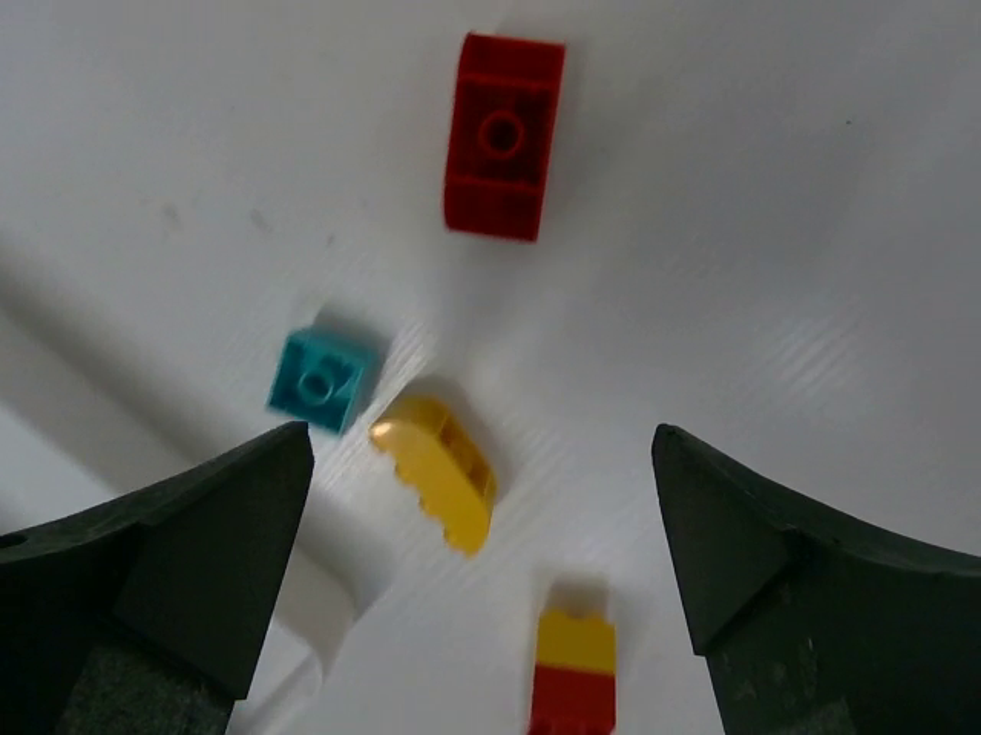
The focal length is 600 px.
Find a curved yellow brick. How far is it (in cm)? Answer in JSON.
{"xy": [437, 460], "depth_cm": 22.0}
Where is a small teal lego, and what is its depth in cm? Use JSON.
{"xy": [322, 386], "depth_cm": 23.2}
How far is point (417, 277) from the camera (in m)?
0.237
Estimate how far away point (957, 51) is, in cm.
20.4
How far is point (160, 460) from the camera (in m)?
0.249
